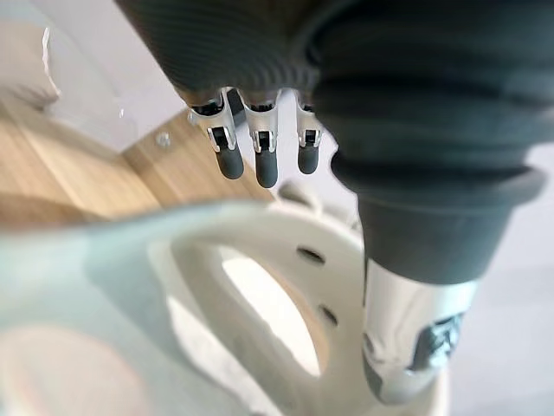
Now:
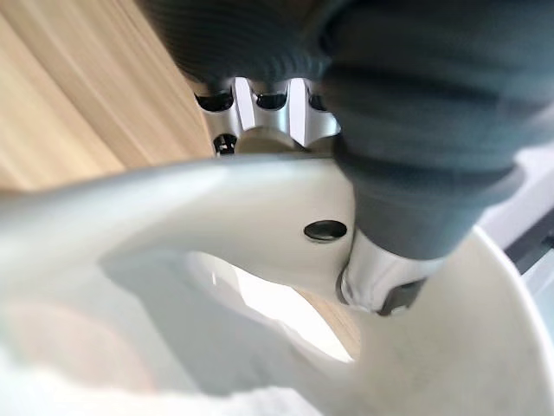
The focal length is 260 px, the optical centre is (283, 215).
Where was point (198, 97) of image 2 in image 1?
on the gripper
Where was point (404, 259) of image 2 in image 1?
on the gripper
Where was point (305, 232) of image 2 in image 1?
moved
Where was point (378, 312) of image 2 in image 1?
on the gripper
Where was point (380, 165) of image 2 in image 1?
on the gripper
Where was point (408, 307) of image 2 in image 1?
on the gripper
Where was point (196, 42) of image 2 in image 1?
on the gripper
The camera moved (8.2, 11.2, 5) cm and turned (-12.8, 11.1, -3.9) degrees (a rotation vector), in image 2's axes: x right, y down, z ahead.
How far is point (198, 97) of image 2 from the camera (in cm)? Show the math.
Same point in image 1: it moves with the camera, so can't triangulate
Estimated depth ≈ 11.1 cm
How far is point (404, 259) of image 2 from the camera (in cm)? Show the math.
Same point in image 1: it moves with the camera, so can't triangulate
Estimated depth ≈ 6.6 cm
